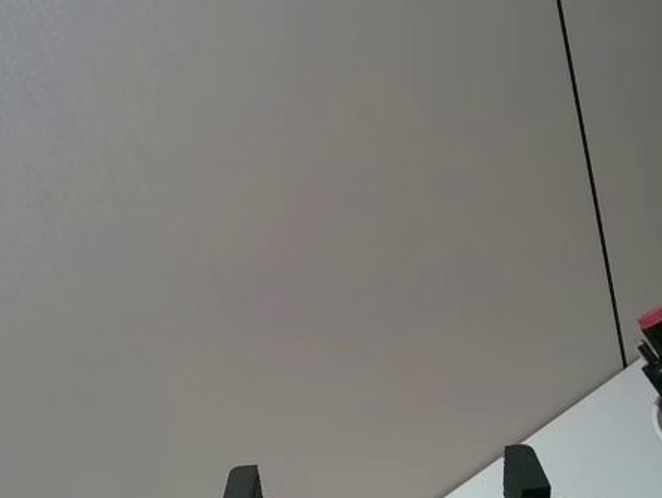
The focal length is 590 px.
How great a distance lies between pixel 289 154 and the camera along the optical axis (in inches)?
13.33

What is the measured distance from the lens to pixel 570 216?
1.451 ft

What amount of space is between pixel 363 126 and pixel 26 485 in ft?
0.866

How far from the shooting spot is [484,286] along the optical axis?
1.346 feet

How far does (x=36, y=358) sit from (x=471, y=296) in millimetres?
268

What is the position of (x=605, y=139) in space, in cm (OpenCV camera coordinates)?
(21.4, -8.5, 45.1)

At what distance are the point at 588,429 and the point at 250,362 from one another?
0.862 feet

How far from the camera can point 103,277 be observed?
29.9 centimetres

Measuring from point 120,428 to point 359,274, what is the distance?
0.160m

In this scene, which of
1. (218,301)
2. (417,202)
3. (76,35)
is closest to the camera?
(76,35)

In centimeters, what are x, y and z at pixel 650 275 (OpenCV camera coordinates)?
(27.6, 2.3, 49.2)

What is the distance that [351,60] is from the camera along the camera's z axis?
1.152ft

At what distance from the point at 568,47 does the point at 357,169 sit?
0.198 m

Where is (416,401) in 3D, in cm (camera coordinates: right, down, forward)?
(5.8, 10.3, 39.2)

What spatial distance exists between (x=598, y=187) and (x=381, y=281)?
0.207m

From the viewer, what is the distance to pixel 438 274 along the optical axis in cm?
39.2

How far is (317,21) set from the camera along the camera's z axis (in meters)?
0.340

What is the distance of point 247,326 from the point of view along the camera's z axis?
33.5cm

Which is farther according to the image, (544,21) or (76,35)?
(544,21)

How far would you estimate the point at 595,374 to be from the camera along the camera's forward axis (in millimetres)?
472

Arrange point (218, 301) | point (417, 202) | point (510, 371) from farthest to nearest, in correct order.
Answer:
point (510, 371) > point (417, 202) > point (218, 301)

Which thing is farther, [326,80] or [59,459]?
[326,80]

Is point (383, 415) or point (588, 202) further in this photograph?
point (588, 202)
